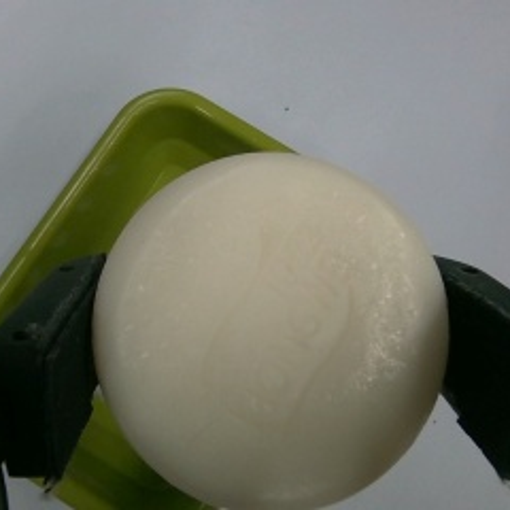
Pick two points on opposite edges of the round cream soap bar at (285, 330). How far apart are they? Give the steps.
True span ≈ 6.1 cm
Opposite edges: (94, 330), (447, 330)
Apparent span = 447 − 94 = 353 px
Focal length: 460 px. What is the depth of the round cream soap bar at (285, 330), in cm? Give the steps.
Depth = focal length × true span / apparent span = 460 × 6.1 / 353 = 7.9 cm
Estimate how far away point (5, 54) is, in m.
0.199
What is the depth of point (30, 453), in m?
0.069
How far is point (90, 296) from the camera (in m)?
0.082
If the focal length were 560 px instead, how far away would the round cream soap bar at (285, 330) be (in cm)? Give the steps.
Depth = focal length × true span / apparent span = 560 × 6.1 / 353 = 9.7 cm
